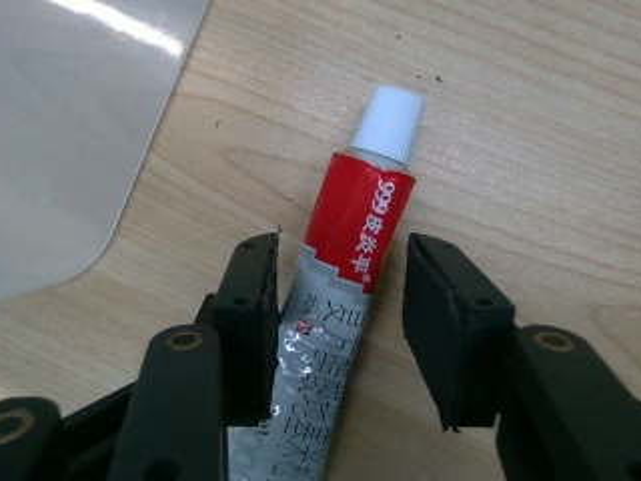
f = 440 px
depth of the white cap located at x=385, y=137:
10.6 centimetres
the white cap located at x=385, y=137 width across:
1.3 centimetres
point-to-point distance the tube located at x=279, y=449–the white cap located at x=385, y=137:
7.8 centimetres
